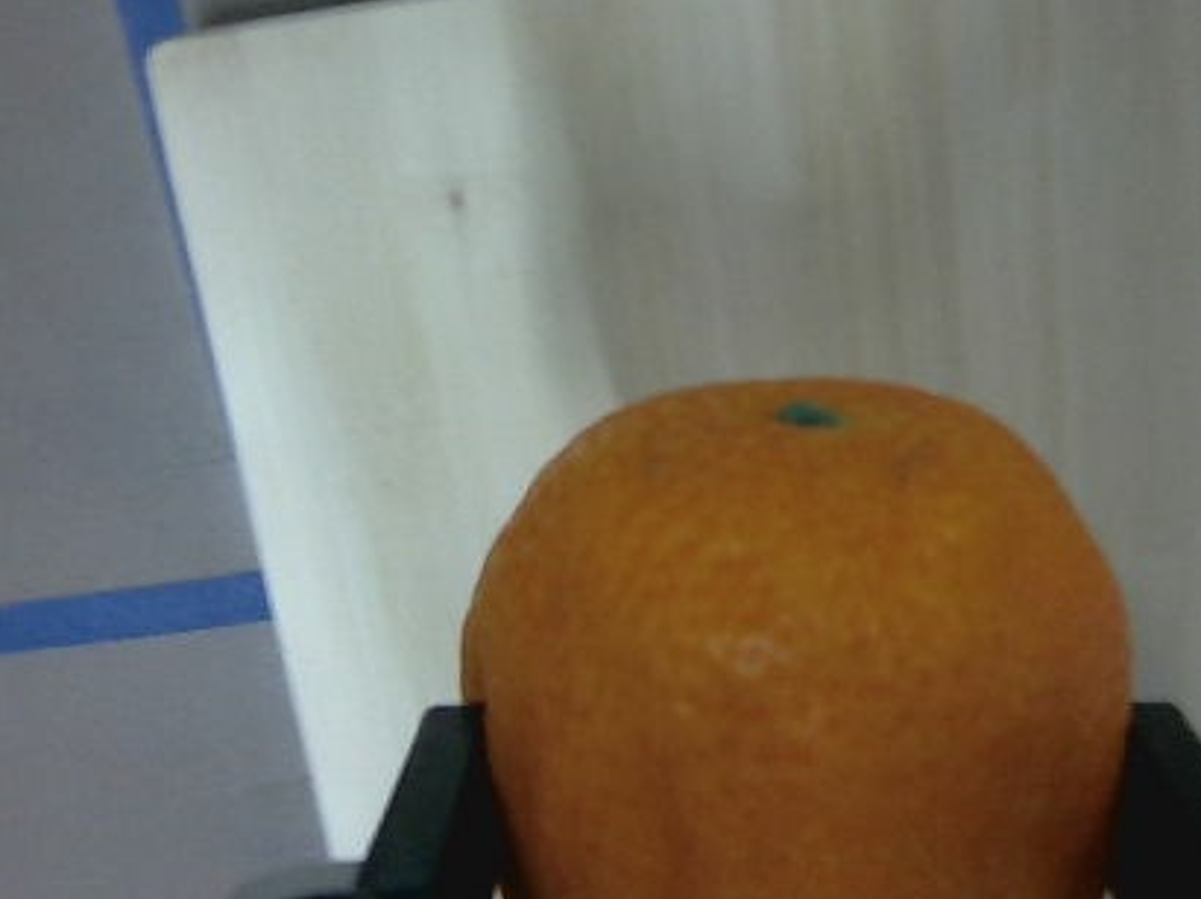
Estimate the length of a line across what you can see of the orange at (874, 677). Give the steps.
Real size ≈ 7.0 cm
Edges: (461, 677), (1132, 677)
Apparent size = 1132 − 461 = 671 px
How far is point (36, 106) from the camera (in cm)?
21.9
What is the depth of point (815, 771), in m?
0.120
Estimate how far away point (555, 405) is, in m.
0.215
